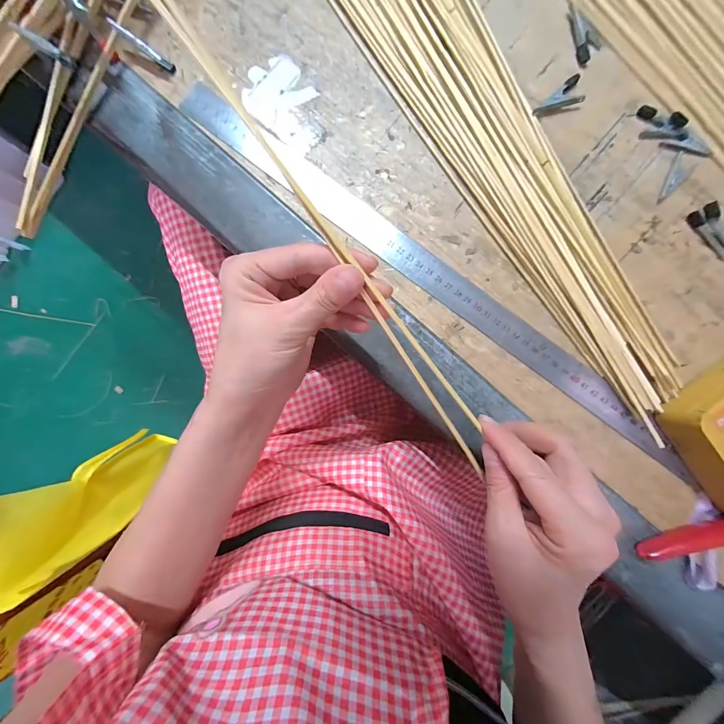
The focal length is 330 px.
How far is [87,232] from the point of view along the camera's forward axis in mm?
922

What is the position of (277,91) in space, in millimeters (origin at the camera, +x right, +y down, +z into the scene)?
(-71, -226, 275)

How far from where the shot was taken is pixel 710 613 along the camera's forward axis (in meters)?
0.27

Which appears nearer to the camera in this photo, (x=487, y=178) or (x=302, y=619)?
(x=302, y=619)

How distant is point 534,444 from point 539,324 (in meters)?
0.12

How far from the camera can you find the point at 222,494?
233 millimetres

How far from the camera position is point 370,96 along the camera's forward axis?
0.903 ft

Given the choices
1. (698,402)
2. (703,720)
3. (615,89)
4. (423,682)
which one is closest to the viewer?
(423,682)

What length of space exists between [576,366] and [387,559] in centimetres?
23.8

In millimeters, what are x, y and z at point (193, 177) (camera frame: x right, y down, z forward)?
(-140, -154, 273)

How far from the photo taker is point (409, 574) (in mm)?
307

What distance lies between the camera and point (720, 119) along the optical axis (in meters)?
0.27

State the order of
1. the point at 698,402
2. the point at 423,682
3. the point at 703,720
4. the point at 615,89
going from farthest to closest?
the point at 703,720 → the point at 615,89 → the point at 698,402 → the point at 423,682

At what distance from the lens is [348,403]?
1.340 ft

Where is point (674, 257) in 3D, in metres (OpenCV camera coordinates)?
(0.262, -0.087, 0.275)

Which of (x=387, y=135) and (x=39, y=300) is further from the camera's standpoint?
(x=39, y=300)

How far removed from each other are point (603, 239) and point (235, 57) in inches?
13.45

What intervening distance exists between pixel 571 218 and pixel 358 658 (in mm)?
351

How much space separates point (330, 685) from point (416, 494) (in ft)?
0.61

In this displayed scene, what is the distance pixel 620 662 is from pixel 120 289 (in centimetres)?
161.3

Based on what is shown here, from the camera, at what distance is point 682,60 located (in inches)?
10.70

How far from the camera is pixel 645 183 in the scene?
10.78 inches

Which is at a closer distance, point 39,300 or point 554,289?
point 554,289
